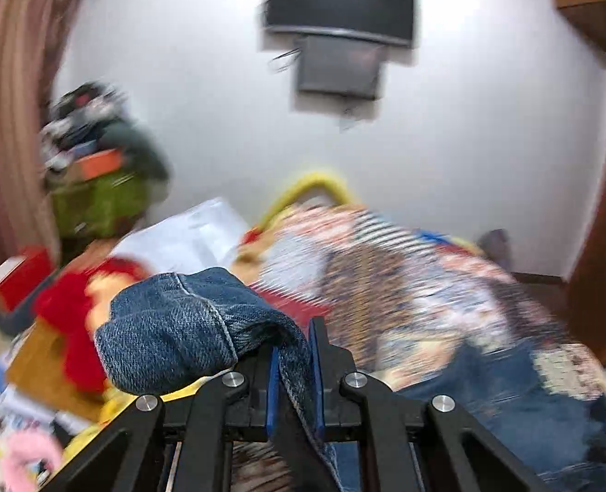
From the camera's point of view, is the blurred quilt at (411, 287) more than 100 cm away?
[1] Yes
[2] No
[2]
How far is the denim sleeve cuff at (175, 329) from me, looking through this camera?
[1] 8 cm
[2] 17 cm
[1]
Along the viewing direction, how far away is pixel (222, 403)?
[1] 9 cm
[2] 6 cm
[2]
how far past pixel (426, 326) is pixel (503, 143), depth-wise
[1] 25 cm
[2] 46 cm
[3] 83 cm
[3]
